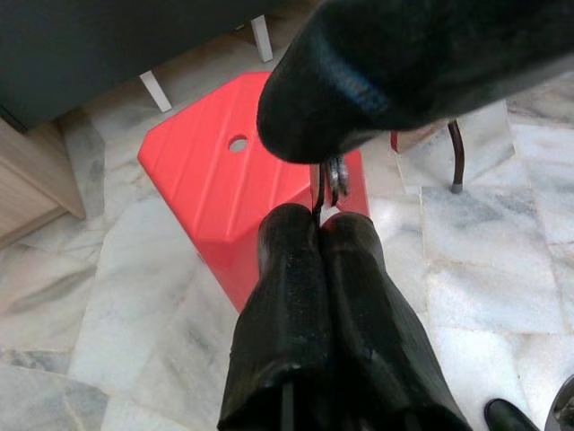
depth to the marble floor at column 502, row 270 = 82.6 cm
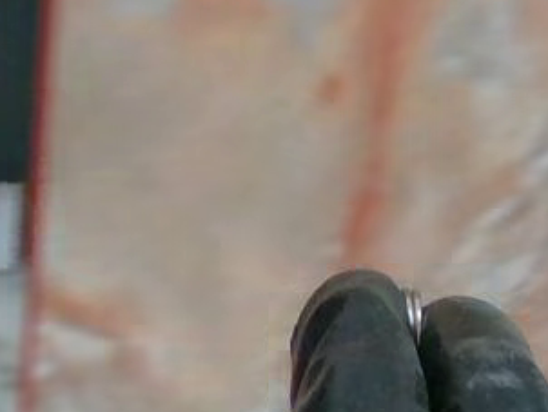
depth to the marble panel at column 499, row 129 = 36.1 cm
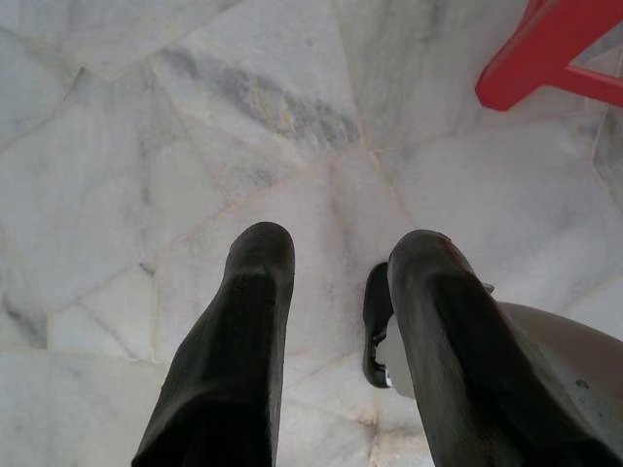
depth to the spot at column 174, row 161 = 69.5 cm
